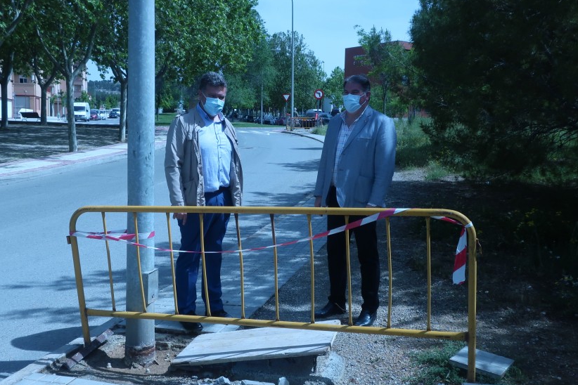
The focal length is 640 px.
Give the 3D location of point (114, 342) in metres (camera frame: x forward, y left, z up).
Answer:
(4.91, 1.34, -1.16)

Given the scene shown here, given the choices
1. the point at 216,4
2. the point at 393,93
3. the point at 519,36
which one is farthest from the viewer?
the point at 216,4

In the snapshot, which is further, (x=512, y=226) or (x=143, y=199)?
(x=512, y=226)

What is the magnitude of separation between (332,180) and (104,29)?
2408cm

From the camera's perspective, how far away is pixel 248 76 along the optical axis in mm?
69544

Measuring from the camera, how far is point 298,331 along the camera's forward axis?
4531 mm

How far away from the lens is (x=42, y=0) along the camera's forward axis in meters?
17.8

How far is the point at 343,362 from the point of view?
4375 millimetres

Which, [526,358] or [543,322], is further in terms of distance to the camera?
[543,322]

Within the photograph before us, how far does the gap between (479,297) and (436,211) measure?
2230 mm

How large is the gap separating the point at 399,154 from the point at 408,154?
17.6 inches

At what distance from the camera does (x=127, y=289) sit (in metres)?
4.63

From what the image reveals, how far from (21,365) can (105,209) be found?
1291mm

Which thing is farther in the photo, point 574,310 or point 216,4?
point 216,4

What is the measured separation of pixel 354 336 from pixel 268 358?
39.1 inches

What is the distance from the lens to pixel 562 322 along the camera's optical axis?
16.8 feet

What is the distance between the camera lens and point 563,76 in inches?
255

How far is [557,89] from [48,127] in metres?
39.6

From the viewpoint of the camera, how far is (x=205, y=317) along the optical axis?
14.6 ft

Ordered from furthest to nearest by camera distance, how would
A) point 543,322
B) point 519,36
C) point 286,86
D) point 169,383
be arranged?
point 286,86 > point 519,36 > point 543,322 > point 169,383

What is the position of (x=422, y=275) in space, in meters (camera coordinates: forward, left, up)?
(6.50, -1.36, -0.85)

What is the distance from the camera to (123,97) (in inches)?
1340

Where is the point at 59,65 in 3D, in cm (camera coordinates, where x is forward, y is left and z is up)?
(2517, 903, 499)
